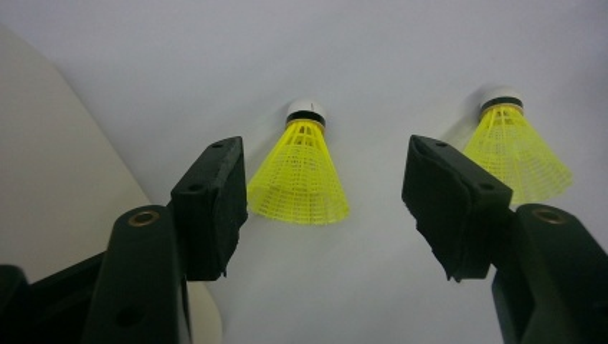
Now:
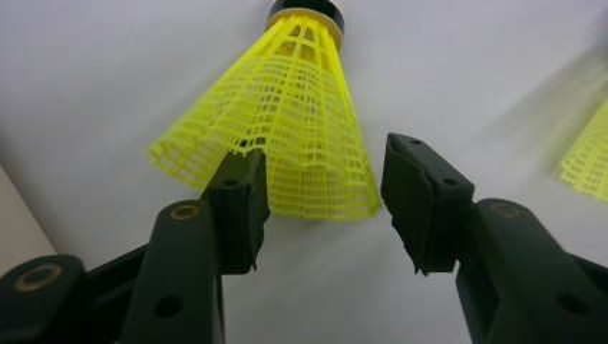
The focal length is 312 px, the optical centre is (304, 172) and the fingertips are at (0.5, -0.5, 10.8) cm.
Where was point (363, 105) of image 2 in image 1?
[339, 162]
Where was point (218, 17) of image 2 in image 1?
[257, 118]
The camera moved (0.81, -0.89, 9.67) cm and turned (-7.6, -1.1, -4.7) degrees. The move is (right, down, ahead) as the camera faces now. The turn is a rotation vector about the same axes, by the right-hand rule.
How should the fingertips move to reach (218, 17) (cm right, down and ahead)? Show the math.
In image 1: (257, 118)
Lens distortion: small
With the camera's turn undone = (257, 118) rotated by (7.6, 1.1, 4.7) degrees = (268, 71)
Disparity in y = 71 − 17 = 54 px
Pixels from centre = 71 − 172 = -101 px
Depth = (focal length × move down − pixels from centre × move ahead) / disparity = (312 × (-0.89) − (-101) × 9.67) / 54 = (-277.68 − (-976.67)) / 54 = 698.99 / 54 = 12.9 cm
Right of the camera = (x − centre x) × depth / focal length = (218 − 304) × 12.9 / 312 = -3.6 cm
Down from the camera = (y − centre y) × depth / focal length = (17 − 172) × 12.9 / 312 = -6.4 cm
Offset = (right, down, depth) − fingertips = (-3.6, -6.4, 12.9) − (0.5, -0.5, 10.8) = (-4.1, -5.9, 2.1) cm
Is that point where the fingertips would close? no
